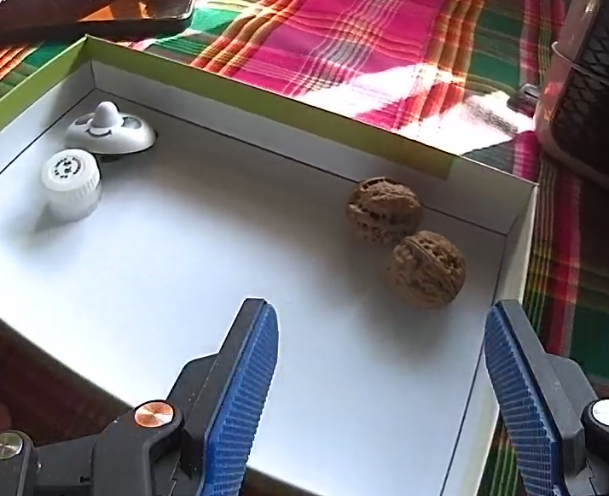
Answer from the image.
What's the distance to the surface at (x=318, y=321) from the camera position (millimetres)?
197
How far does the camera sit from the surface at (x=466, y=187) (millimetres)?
215
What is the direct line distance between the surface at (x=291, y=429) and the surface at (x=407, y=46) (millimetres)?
257
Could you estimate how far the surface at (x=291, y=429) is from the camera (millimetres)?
172
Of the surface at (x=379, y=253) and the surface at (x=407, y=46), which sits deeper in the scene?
surface at (x=407, y=46)
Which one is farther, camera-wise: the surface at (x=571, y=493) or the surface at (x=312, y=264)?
surface at (x=312, y=264)
